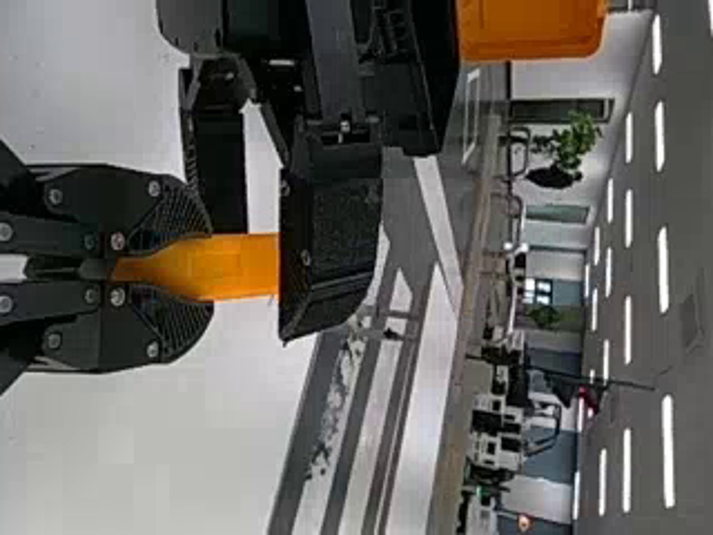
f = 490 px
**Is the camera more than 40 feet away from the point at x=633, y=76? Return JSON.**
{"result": false}

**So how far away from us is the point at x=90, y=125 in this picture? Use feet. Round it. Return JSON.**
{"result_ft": 1}

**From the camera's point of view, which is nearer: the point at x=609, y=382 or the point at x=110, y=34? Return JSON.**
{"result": "point at x=110, y=34"}

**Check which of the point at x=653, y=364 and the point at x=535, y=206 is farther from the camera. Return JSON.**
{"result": "point at x=535, y=206"}

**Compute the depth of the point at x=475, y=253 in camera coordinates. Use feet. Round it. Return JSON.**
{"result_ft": 24}

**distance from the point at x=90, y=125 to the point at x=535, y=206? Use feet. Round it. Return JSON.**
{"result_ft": 39}

